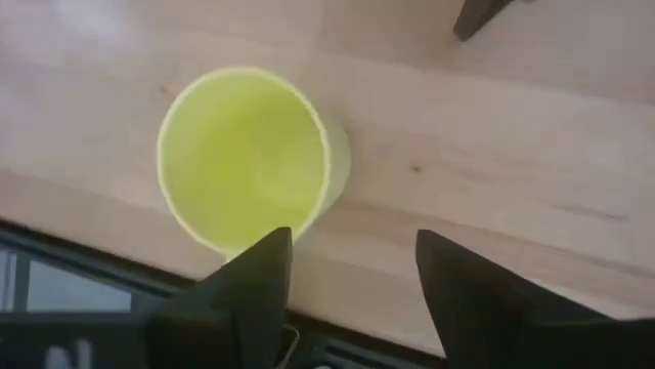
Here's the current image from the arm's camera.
Distance, please: fingertips to the yellow-green mug at (246, 154). No need to be exact. Reply in plain English.
Answer:
The Euclidean distance from the gripper fingertips to the yellow-green mug at (246, 154) is 14cm.
